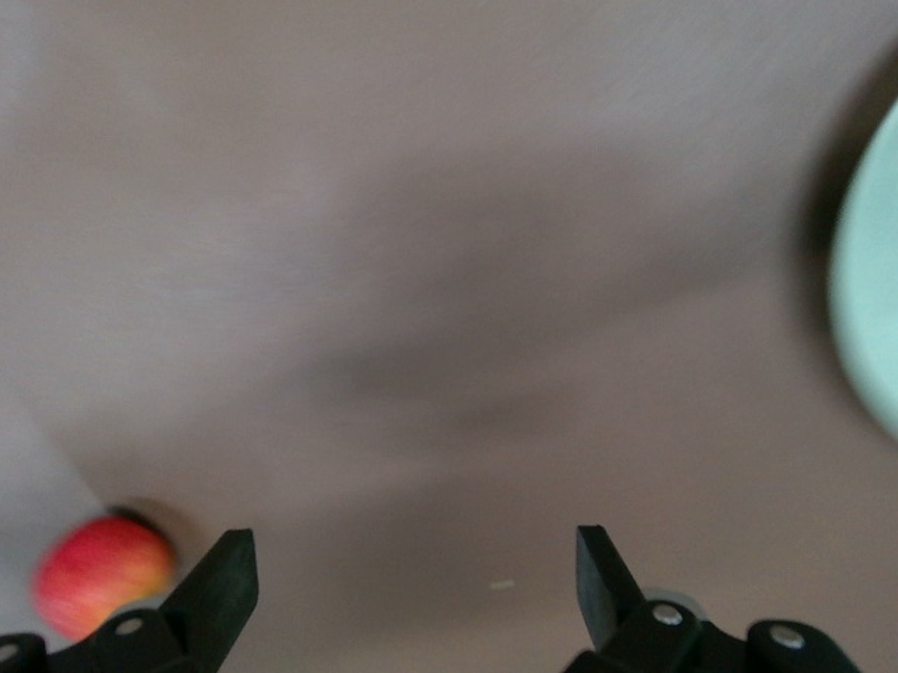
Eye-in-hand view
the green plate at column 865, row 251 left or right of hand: right
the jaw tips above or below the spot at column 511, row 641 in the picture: above
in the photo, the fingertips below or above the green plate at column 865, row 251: below
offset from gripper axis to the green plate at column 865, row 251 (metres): 0.18 right, then 0.09 up
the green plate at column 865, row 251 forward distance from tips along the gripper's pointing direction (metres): 0.06
